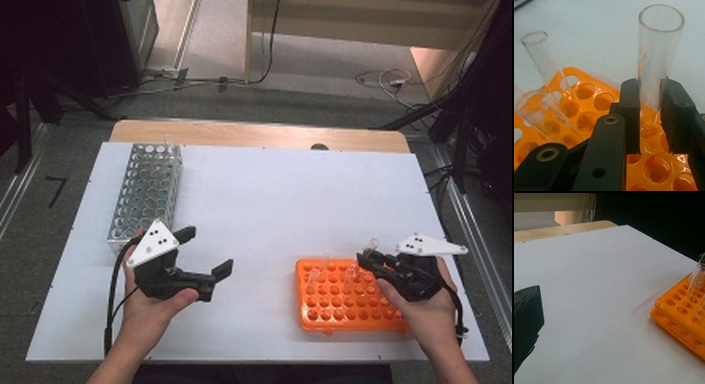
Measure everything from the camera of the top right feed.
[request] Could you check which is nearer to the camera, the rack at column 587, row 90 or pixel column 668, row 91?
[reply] pixel column 668, row 91
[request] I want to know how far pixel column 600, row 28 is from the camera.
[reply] 29.3 centimetres
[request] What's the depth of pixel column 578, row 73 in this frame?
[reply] 18.0 centimetres
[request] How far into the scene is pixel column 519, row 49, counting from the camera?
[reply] 30.2 centimetres
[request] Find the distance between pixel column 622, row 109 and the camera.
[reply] 7.9 centimetres
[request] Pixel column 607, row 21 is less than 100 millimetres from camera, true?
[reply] no
